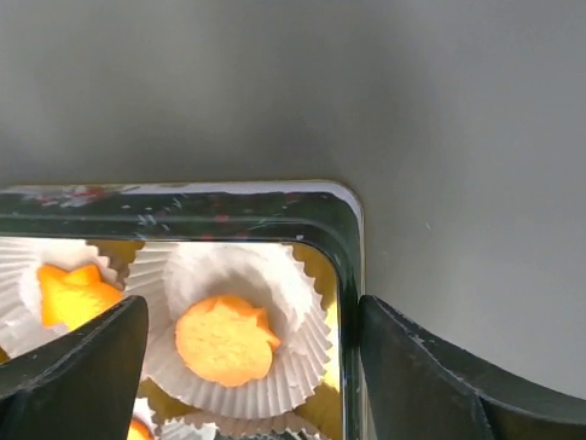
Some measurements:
Estimate the camera's range to pixel (465,23). Roughly is fine.
approx. 148mm
Please tell me the depth of pixel (257,152) as seen from the camera. Roughly is fine.
approx. 176mm
Distance from camera to pixel (293,299): does it exceed 350mm? (Y/N)
N
For this image, determine the depth of pixel (104,417). Roughly is fine.
approx. 101mm
How far off is pixel (104,417) from pixel (341,71)? Roughly is fine.
approx. 125mm
Need depth of pixel (220,255) from the camera. Roughly is fine.
approx. 173mm
Give an estimate of the distance between pixel (293,299) and pixel (76,82). Roughly is fine.
approx. 119mm
